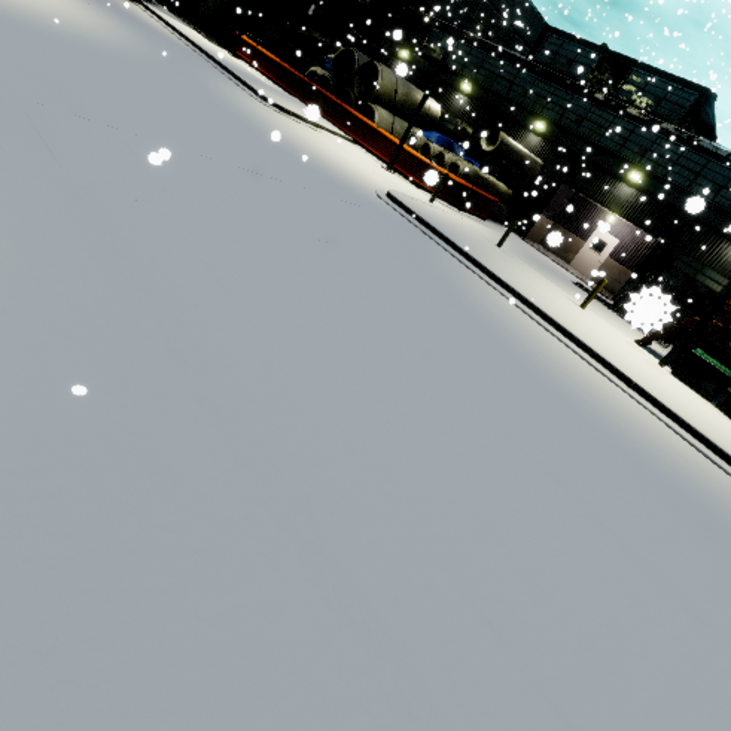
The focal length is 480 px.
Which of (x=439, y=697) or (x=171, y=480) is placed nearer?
(x=439, y=697)

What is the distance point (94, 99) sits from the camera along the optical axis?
30.7ft

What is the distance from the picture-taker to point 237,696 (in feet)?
7.93

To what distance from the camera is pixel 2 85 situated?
759cm

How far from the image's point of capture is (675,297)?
22.4 m

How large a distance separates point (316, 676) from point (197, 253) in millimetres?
5102

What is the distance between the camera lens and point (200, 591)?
274 cm

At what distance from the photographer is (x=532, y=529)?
4.85 meters

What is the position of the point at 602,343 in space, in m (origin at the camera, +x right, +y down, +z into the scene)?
(6.63, -0.62, 13.20)

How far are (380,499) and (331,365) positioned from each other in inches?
74.9

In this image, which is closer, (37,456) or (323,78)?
(37,456)

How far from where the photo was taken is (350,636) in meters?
2.96

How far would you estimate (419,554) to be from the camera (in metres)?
3.80

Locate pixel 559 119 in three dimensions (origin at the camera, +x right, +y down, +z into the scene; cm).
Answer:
(1057, -1338, 2586)

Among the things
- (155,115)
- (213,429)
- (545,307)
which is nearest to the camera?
(213,429)

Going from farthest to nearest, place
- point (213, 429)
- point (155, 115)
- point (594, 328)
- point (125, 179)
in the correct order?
1. point (594, 328)
2. point (155, 115)
3. point (125, 179)
4. point (213, 429)

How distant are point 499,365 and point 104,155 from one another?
7.16 m

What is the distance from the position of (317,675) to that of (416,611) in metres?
0.91

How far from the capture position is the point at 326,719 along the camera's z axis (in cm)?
252

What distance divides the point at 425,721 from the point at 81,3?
2418 cm

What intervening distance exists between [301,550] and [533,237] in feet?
91.9

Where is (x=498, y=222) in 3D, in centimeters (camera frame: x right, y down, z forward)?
(772, -830, 2760)

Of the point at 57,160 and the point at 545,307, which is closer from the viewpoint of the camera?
the point at 57,160
